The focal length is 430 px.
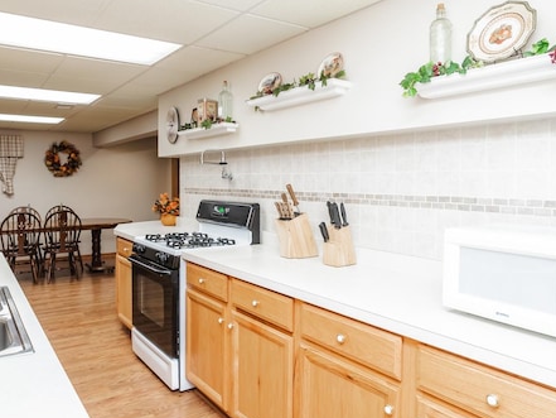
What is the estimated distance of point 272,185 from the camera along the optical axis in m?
2.94

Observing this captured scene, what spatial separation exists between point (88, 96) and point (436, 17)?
3.42m

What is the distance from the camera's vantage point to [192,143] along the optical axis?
139 inches

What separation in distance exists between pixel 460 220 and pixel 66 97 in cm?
382

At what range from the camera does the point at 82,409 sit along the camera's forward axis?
2.77 feet

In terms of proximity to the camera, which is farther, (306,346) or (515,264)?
(306,346)

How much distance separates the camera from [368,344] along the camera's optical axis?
148cm

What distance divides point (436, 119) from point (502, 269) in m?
0.70

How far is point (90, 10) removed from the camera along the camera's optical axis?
205 cm

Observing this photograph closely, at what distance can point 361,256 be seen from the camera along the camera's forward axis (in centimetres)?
228

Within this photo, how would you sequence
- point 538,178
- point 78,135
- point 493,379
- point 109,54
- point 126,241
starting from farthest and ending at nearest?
point 78,135 > point 126,241 > point 109,54 > point 538,178 > point 493,379

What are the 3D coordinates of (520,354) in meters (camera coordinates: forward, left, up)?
(1.15, -0.60, -0.36)

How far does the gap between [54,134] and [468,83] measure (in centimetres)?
702

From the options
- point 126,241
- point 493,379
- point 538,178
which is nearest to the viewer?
point 493,379

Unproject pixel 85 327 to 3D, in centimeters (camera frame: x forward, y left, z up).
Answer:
(375, 173, -106)

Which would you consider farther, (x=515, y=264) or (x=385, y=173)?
(x=385, y=173)

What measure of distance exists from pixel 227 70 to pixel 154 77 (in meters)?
0.68

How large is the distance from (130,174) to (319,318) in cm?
692

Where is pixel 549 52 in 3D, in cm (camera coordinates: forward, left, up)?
(140, -83, 48)

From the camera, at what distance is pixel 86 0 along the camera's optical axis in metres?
1.94

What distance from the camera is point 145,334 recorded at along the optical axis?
9.84 ft

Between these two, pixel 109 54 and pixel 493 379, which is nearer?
pixel 493 379

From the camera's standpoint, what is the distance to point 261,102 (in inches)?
101
